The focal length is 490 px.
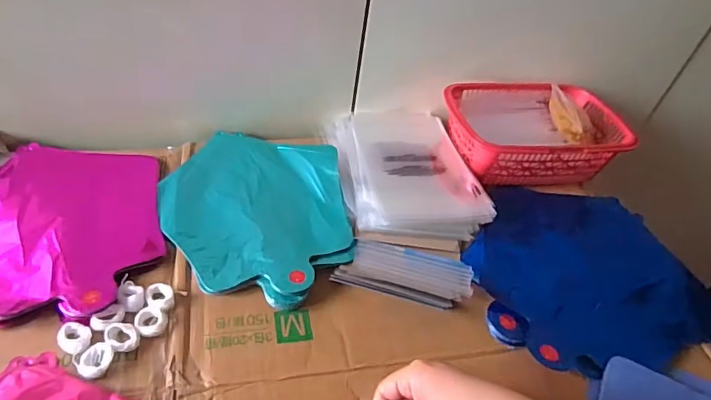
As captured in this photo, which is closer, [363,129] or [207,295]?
[207,295]

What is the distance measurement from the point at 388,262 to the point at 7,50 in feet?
1.622

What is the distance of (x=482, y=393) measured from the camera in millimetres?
351

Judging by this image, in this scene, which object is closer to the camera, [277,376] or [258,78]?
[277,376]

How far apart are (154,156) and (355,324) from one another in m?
0.341

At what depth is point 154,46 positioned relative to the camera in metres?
0.634

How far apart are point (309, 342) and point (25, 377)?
0.241m

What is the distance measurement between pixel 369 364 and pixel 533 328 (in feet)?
0.521

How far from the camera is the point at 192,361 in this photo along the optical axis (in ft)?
1.396

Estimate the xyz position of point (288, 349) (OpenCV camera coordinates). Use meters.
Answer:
(-0.062, 0.136, 0.446)

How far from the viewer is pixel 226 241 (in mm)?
509

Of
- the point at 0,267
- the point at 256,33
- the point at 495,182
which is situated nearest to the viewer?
the point at 0,267

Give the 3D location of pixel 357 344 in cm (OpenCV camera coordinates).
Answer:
(0.0, 13.3, 45.9)

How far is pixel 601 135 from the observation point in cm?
67.6

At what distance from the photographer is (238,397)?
408mm

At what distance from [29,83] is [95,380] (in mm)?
372

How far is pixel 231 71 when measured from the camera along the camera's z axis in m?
0.691

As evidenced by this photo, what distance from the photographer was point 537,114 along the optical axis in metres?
0.705

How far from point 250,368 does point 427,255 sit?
21.5cm

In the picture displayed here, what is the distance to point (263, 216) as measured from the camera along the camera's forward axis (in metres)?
0.539

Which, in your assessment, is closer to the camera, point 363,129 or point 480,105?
point 363,129

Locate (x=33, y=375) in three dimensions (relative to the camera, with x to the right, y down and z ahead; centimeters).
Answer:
(-26.9, 14.7, 38.9)

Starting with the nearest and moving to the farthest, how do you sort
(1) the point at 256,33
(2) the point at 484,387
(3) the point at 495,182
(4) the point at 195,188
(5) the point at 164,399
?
(2) the point at 484,387 < (5) the point at 164,399 < (4) the point at 195,188 < (3) the point at 495,182 < (1) the point at 256,33
